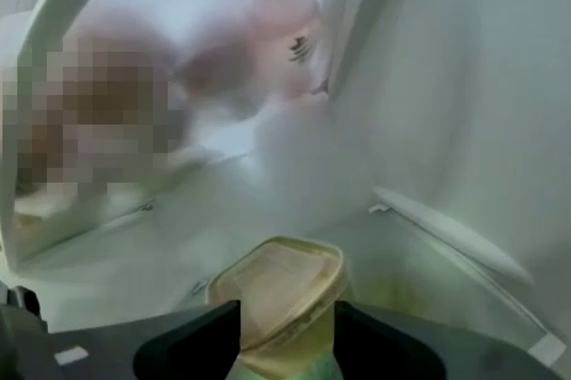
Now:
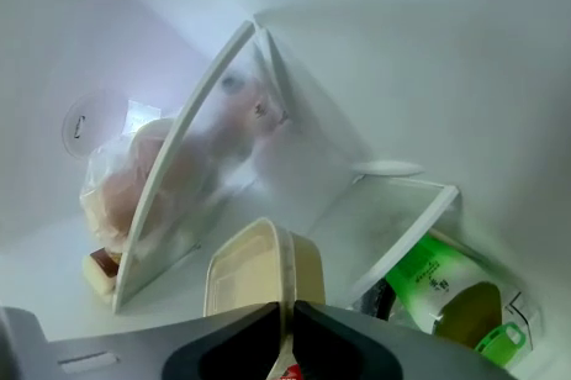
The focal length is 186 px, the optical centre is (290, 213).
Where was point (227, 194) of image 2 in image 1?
[200, 158]
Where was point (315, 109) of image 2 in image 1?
[394, 86]
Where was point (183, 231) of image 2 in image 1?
[119, 187]
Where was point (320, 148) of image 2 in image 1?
[348, 149]
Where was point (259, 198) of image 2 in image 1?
[250, 180]
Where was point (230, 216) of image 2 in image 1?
[199, 185]
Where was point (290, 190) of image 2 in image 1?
[287, 185]
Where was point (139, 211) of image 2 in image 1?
[6, 155]
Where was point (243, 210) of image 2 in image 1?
[218, 185]
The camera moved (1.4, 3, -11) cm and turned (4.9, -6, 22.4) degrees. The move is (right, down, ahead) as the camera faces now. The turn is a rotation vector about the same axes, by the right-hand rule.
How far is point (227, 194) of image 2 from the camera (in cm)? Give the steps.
In image 1: (200, 158)
Lens distortion: too large to triangulate
Depth ≈ 40.5 cm
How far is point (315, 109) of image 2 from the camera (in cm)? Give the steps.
In image 1: (394, 86)
Lens distortion: too large to triangulate
Depth ≈ 21.8 cm
